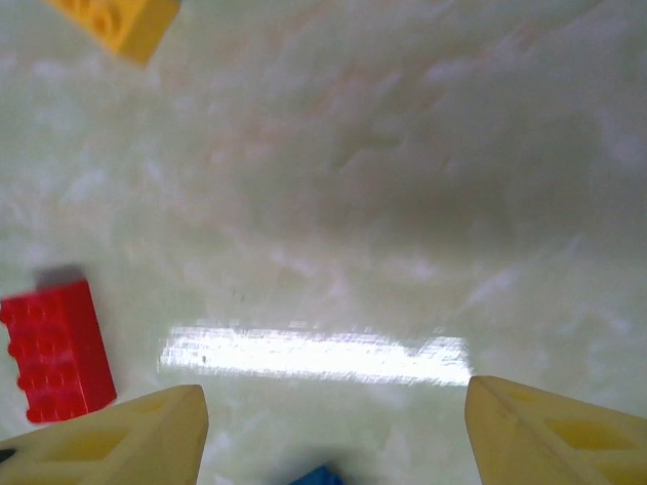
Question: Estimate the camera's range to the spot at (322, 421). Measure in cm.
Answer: around 18.5 cm

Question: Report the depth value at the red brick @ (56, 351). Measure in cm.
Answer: around 18.4 cm

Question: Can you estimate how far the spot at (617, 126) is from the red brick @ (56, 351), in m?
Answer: around 0.255 m

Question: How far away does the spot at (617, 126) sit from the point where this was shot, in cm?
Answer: around 14.8 cm

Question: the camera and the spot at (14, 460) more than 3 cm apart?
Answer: yep

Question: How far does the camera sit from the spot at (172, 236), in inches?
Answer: around 7.3 in

